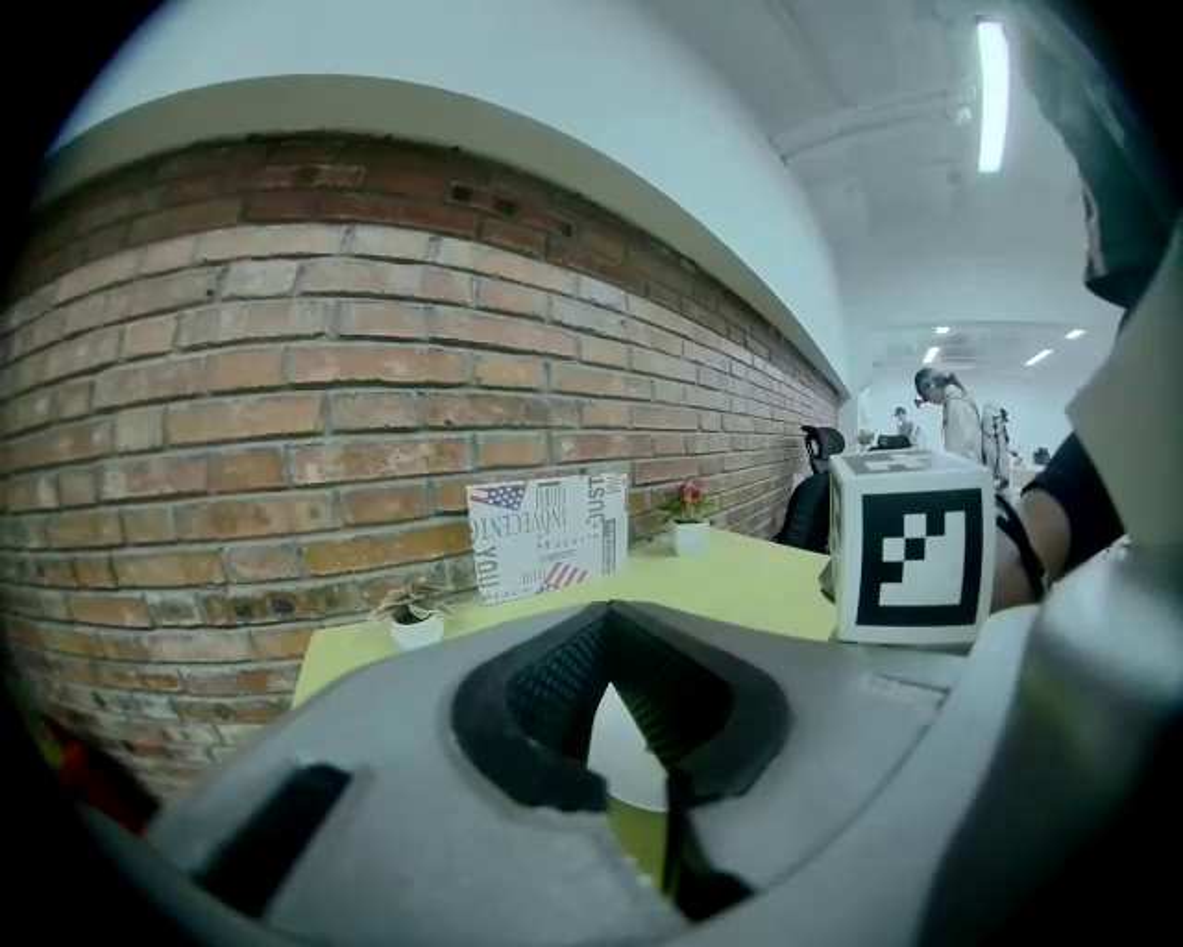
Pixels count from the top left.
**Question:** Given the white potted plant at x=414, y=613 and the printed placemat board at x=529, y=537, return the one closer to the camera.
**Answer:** The white potted plant.

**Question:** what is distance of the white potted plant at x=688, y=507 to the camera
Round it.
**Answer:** Around 51 centimeters.

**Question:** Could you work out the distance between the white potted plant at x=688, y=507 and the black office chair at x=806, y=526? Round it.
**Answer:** Around 51 centimeters.

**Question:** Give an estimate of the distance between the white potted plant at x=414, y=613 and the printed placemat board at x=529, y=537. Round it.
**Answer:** Around 18 centimeters.

